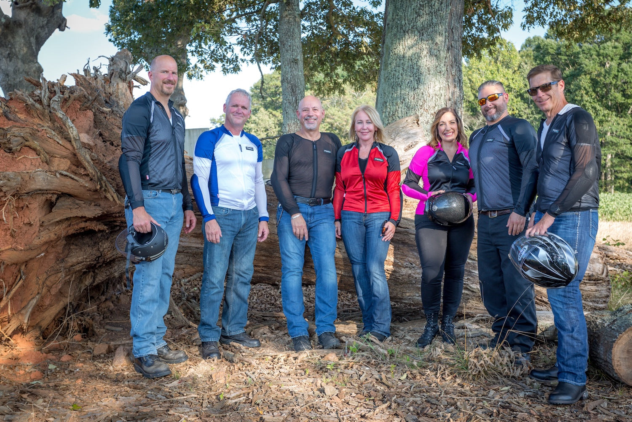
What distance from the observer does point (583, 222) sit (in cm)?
337

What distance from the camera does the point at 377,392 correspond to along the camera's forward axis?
3621 mm

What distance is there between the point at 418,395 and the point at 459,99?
17.0 ft

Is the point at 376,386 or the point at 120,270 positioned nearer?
the point at 376,386

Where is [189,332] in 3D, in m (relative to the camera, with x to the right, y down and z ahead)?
(-1.32, 1.26, 5.05)

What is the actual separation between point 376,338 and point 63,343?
2998mm

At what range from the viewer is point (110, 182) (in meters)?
4.65

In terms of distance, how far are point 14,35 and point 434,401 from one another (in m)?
13.8

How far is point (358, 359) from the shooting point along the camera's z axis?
4.15 m

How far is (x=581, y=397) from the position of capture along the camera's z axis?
3.47m

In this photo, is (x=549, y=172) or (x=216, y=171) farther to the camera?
(x=216, y=171)

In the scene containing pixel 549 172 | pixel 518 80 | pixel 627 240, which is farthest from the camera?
pixel 518 80

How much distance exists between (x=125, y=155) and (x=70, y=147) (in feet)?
2.91

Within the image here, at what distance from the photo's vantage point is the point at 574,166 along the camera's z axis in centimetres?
330

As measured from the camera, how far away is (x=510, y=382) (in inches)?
149

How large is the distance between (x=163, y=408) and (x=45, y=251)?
2.09 metres

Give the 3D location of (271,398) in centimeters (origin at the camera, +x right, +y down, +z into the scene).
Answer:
(-32, 137, 354)

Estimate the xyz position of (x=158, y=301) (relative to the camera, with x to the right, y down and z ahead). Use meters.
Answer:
(-1.30, 0.75, 4.00)

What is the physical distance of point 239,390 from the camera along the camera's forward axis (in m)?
3.68

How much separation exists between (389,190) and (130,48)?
1183 cm

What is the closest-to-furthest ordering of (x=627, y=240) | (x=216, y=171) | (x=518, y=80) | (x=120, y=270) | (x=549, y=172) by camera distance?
(x=549, y=172)
(x=216, y=171)
(x=120, y=270)
(x=627, y=240)
(x=518, y=80)

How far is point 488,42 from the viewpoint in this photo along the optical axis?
43.6ft

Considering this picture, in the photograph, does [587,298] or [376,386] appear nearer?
[376,386]
